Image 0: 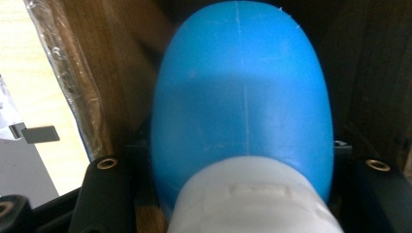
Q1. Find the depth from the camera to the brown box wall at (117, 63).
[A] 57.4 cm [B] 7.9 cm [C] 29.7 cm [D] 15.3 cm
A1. [B]

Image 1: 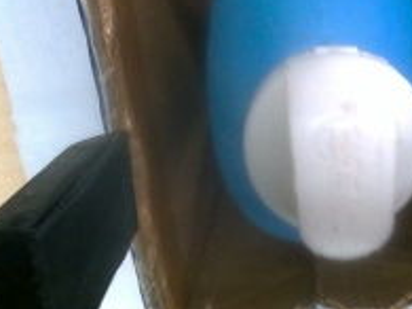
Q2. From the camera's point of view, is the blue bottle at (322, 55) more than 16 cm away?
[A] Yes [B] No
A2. [B]

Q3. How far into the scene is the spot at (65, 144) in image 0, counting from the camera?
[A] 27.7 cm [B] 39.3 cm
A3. [A]

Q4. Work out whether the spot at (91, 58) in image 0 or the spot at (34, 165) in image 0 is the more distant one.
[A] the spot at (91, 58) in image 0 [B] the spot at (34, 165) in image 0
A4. [B]

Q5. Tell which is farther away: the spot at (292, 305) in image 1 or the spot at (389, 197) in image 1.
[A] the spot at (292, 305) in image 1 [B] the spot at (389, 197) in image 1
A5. [A]

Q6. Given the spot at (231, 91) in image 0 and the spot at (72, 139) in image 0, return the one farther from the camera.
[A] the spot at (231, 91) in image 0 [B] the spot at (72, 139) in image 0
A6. [B]

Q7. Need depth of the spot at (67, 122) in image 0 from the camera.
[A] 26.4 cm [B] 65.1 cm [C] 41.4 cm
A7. [A]

